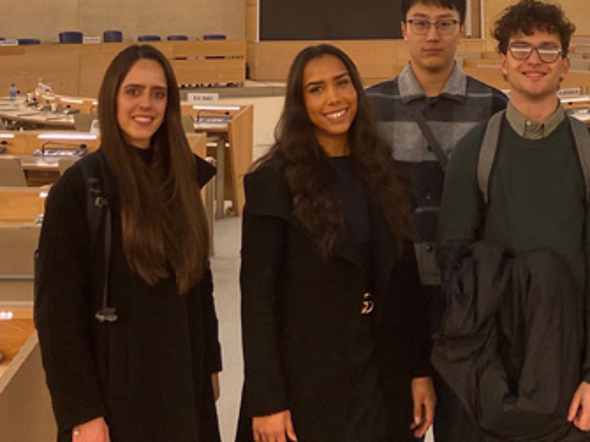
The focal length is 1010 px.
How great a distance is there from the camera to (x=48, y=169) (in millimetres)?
7038

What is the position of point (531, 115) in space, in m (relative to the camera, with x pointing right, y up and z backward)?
(0.49, 0.22, -2.10)

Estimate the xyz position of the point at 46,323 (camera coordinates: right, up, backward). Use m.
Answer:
(-0.50, -0.21, -2.12)

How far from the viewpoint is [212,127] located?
8808 millimetres

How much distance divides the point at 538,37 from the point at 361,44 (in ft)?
51.0

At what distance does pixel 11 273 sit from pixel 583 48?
50.9 ft

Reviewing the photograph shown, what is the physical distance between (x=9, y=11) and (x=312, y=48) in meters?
17.0

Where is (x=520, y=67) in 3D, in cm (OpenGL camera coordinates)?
(47, 32, -209)

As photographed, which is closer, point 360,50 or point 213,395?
point 213,395

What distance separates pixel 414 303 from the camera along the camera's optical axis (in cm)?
221

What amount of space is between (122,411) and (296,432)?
0.37m

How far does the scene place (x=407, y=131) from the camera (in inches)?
101

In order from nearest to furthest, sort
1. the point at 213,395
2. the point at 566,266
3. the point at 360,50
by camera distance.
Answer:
the point at 566,266, the point at 213,395, the point at 360,50

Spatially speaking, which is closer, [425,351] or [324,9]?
[425,351]

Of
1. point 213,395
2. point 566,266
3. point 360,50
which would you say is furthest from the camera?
point 360,50

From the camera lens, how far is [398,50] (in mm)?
17189

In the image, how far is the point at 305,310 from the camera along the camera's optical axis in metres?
2.14

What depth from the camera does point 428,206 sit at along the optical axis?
252 centimetres

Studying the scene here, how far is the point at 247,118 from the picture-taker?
9149 mm

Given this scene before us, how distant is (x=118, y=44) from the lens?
1707cm

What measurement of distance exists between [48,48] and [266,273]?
49.5ft

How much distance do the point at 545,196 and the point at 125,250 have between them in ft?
2.88

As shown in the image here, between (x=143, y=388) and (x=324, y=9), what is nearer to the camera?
(x=143, y=388)
